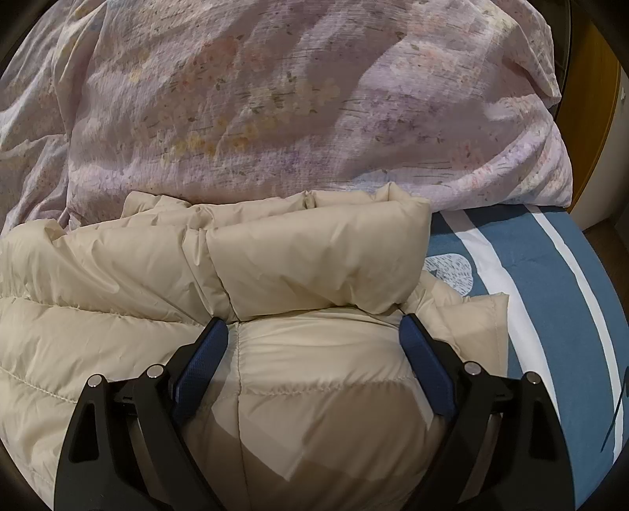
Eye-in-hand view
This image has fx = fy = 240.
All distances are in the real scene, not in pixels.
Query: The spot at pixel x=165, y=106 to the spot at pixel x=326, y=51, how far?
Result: 0.092 meters
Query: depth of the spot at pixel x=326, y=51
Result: 0.087 meters
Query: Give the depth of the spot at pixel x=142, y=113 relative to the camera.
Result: 0.098 meters
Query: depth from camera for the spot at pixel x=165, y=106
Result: 0.099 meters
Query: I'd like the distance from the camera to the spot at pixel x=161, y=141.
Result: 0.115 meters
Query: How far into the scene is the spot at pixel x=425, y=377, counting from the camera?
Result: 0.076 meters
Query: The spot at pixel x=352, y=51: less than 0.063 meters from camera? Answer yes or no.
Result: no
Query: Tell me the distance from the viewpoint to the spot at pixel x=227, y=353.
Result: 0.099 meters
